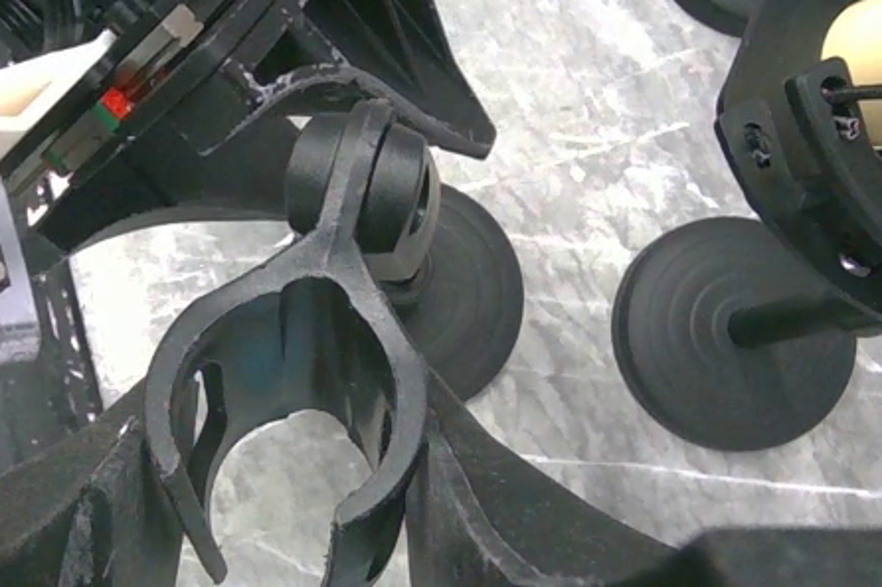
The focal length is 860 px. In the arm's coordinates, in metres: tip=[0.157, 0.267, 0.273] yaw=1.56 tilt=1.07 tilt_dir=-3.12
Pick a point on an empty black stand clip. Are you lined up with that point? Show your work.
Empty black stand clip: pixel (285, 398)
Where the gripper would land if lowered straight down: (296, 382)
Offset right in the image ≈ 0.000 m
Offset up in the image ≈ -0.003 m
Image right, in the arm's axes = (cos(yaw), sin(yaw)) = (cos(1.56), sin(1.56)) = (0.011, 1.000)
Image up, in the arm's axes = (-sin(yaw), cos(yaw)) = (-1.000, 0.011)
Move = offset right × image right + offset up × image up = 0.000 × (0.011, 1.000) + (-0.003) × (-1.000, 0.011) = (0.003, 0.000) m
Goal = tip + move = (0.157, 0.267) + (0.003, 0.000) = (0.160, 0.267) m
Distance to move = √(0.003² + 0.000²) = 0.003 m
Lined up (within 0.02 m)? 0.003 < 0.02, so yes
